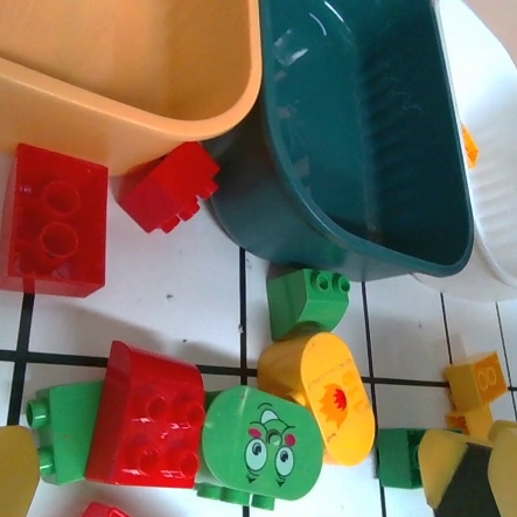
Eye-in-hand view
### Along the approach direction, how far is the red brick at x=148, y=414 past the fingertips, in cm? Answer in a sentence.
Measured along the approach axis, the fingertips are short of the red brick at x=148, y=414 by 4.5 cm.

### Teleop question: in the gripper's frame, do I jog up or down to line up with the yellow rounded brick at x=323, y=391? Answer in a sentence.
In the tool frame, the vertical direction toward the yellow rounded brick at x=323, y=391 is down.

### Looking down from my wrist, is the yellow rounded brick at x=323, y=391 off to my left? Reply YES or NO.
NO

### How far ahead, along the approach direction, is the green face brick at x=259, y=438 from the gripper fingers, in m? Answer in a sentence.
Depth-wise, along the approach, the green face brick at x=259, y=438 lies in front of the fingers by 0.066 m.

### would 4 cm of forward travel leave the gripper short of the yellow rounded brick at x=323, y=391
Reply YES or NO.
YES

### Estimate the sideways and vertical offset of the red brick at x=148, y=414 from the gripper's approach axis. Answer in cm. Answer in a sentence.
To line the gripper up with the red brick at x=148, y=414 in its own frame, it should move 3.7 cm to the left and 3.2 cm down.

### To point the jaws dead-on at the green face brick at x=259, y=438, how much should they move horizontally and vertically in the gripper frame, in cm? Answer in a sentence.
To center the green face brick at x=259, y=438 on the tool axis, the gripper moves 0.1 cm to the left and 6.3 cm down.

